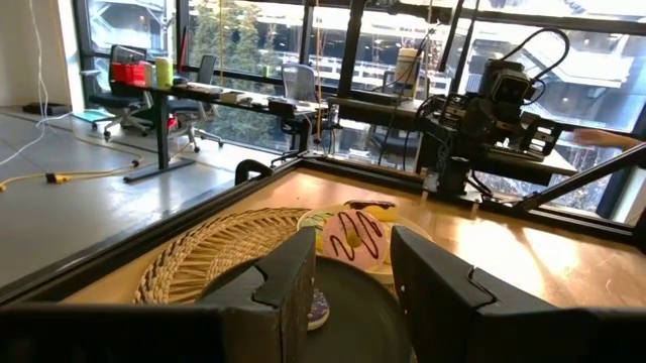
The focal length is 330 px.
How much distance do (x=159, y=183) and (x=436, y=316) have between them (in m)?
3.249

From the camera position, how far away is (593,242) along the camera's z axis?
623 mm

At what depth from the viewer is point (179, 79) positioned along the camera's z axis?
8.872 ft

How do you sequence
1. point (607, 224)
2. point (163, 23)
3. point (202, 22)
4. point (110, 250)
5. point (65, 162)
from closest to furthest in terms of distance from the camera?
point (110, 250), point (607, 224), point (65, 162), point (202, 22), point (163, 23)

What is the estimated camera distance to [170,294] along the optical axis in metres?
0.336

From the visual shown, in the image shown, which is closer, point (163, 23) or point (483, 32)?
point (483, 32)

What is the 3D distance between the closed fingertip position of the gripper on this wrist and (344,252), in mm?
290

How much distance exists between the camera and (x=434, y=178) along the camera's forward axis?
79.1cm

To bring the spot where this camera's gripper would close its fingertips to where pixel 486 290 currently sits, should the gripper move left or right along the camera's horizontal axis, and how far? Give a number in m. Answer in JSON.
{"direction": "right", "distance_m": 0.021}

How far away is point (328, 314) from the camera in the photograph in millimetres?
328

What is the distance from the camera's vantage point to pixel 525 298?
0.200ft

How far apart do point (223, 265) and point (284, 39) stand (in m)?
3.384

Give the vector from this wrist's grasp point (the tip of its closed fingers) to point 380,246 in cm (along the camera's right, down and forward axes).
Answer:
(5.5, 5.6, 28.8)

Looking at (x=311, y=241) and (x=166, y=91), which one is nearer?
(x=311, y=241)

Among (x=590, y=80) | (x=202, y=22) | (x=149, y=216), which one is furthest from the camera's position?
(x=202, y=22)

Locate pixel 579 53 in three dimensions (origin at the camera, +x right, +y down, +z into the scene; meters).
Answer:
(2.091, -1.082, 2.665)

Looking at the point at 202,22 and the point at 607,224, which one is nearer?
the point at 607,224

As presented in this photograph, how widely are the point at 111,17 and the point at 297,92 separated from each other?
8.658ft

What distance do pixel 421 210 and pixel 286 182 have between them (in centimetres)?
28.9

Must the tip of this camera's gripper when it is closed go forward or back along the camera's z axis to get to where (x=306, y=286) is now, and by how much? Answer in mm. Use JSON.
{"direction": "back", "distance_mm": 26}

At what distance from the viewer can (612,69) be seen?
2624mm

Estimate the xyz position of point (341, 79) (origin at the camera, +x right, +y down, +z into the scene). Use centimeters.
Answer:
(6.2, -42.5, 131.0)

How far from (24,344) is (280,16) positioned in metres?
3.725

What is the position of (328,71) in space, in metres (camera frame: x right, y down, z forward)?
(0.024, -1.127, 3.225)

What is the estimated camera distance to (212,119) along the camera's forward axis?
162.59 inches

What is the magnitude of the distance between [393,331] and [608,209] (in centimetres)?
313.8

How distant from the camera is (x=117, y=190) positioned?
2.675 m
